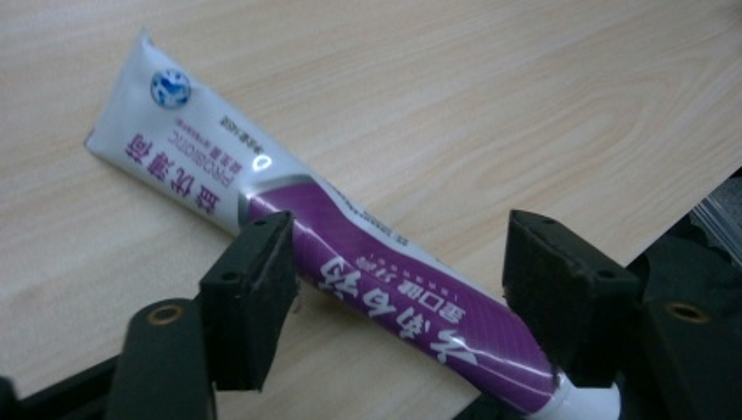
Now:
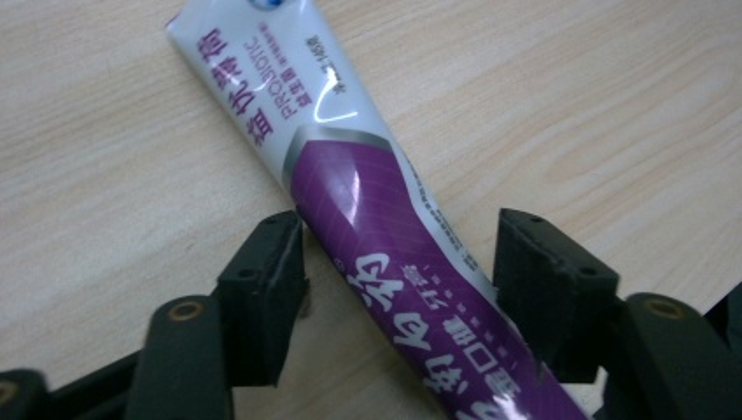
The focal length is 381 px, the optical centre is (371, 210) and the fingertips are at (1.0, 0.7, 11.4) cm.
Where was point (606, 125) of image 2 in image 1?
[521, 148]
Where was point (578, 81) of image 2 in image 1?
[498, 116]
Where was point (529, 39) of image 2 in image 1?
[443, 91]
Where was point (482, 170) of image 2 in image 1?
[417, 183]
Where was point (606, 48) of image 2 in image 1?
[520, 93]
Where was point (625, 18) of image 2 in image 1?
[534, 72]
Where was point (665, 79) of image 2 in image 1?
[566, 117]
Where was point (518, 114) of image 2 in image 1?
[444, 143]
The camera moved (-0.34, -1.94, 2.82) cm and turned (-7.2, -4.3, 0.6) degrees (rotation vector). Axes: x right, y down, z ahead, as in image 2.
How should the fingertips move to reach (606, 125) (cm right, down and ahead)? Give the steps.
In image 1: (521, 148)
Lens distortion: small
Corrected for the turn = (521, 148) rotated by (7.2, 4.3, -0.6) degrees = (559, 93)
Shift in x = 559 − 606 = -47 px
Pixels from centre = 559 − 371 = 188 px
Depth = (focal length × move right − pixels from centre × move ahead) / shift = (381 × (-0.34) − 188 × 2.82) / (-47) = (-129.54 − 530.16) / (-47) = -659.7 / (-47) = 14.0 cm
Right of the camera = (x − centre x) × depth / focal length = (606 − 371) × 14.0 / 381 = 8.6 cm
Down from the camera = (y − centre y) × depth / focal length = (125 − 210) × 14.0 / 381 = -3.1 cm
From the fingertips = (right, down, depth) − fingertips = (8.6, -3.1, 14.0) − (1.0, 0.7, 11.4) = (7.6, -3.8, 2.6) cm
Would closing now pinch that exact spot? no
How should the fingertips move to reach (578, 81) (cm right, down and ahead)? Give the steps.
In image 1: (498, 116)
Lens distortion: small
Corrected for the turn = (498, 116) rotated by (7.2, 4.3, -0.6) degrees = (535, 58)
Shift in x = 535 − 578 = -43 px
Pixels from centre = 535 − 371 = 164 px
Depth = (focal length × move right − pixels from centre × move ahead) / shift = (381 × (-0.34) − 164 × 2.82) / (-43) = (-129.54 − 462.48) / (-43) = -592.02 / (-43) = 13.8 cm
Right of the camera = (x − centre x) × depth / focal length = (578 − 371) × 13.8 / 381 = 7.5 cm
Down from the camera = (y − centre y) × depth / focal length = (81 − 210) × 13.8 / 381 = -4.7 cm
From the fingertips = (right, down, depth) − fingertips = (7.5, -4.7, 13.8) − (1.0, 0.7, 11.4) = (6.5, -5.4, 2.4) cm
Would closing now pinch that exact spot? no
